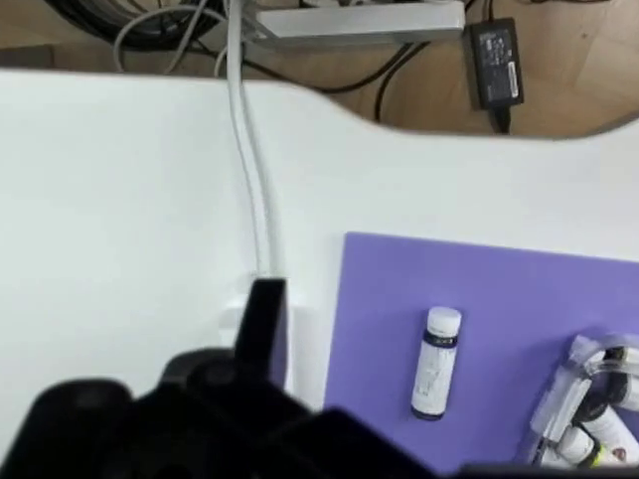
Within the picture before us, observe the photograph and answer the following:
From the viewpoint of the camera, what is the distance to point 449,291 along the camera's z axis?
49.9cm

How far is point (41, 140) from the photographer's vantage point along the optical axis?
481mm

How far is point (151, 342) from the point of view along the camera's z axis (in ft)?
1.689

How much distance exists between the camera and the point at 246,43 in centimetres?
113.3

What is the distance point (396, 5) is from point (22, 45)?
58.0 centimetres

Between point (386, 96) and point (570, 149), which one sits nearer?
point (570, 149)

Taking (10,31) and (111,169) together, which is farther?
(10,31)

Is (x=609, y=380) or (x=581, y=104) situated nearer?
(x=609, y=380)

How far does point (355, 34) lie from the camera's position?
41.92 inches

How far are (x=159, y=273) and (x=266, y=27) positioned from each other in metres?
0.655

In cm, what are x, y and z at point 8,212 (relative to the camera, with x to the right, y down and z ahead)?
(-20.7, -1.8, 49.5)

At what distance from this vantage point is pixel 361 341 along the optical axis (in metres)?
0.511

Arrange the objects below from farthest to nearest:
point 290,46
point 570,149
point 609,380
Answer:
1. point 290,46
2. point 609,380
3. point 570,149

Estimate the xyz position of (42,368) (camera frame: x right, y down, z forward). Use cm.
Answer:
(-19.4, 9.0, 52.3)

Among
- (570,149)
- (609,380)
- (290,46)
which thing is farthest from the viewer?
(290,46)

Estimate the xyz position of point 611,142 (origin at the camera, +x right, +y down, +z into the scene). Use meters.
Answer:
(0.192, -0.064, 0.470)

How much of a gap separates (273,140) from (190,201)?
0.069 metres

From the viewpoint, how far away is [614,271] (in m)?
0.492

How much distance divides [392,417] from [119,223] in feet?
0.772

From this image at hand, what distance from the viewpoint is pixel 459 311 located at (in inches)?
19.79

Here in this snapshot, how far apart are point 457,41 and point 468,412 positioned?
75.1 centimetres

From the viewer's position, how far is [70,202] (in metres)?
0.491

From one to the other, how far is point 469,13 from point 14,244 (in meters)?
0.822
